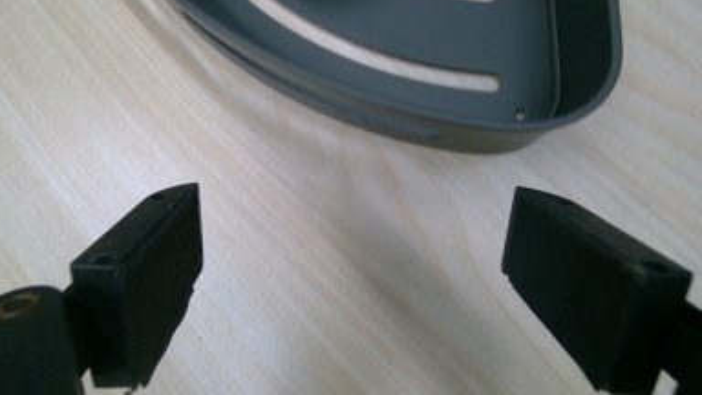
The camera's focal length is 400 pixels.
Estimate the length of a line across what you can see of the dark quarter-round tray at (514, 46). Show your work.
Actual size ≈ 14.0 cm
Opposite edges: (227, 54), (620, 54)
Size in the image = 620 - 227 = 393 px
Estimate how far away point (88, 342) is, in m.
0.066
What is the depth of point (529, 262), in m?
0.087
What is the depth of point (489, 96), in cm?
16.3
